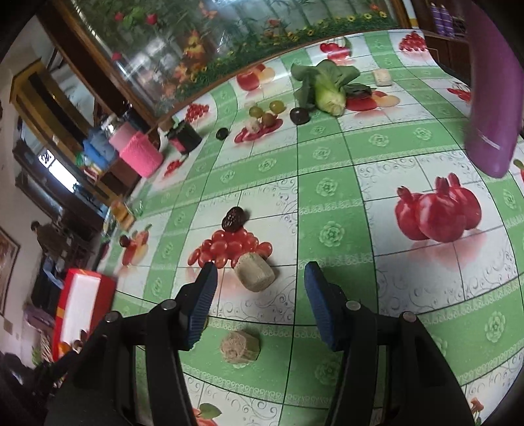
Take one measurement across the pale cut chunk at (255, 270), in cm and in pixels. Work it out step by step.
True span ≈ 2.4 cm
Edge pixels: (241, 283), (265, 261)
Span in pixels = √((265 - 241)² + (283 - 261)²) = 33 px
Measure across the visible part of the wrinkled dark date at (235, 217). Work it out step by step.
True span ≈ 2.6 cm
Edge pixels: (223, 229), (243, 210)
Span in pixels = √((243 - 223)² + (229 - 210)²) = 28 px
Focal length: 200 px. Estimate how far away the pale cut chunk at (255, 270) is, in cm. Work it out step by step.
Distance = focal length × true span / span in pixels = 200 × 2.4 / 33 = 14.5 cm
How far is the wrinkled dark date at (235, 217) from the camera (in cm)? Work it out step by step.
Distance = focal length × true span / span in pixels = 200 × 2.6 / 28 = 18.6 cm
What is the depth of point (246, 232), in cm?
19.0
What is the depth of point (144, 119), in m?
1.157
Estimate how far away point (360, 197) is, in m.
0.155
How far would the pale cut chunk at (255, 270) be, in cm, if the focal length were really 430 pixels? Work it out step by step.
Distance = focal length × true span / span in pixels = 430 × 2.4 / 33 = 31.3 cm
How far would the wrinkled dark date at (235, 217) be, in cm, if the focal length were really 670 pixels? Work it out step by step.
Distance = focal length × true span / span in pixels = 670 × 2.6 / 28 = 62.2 cm
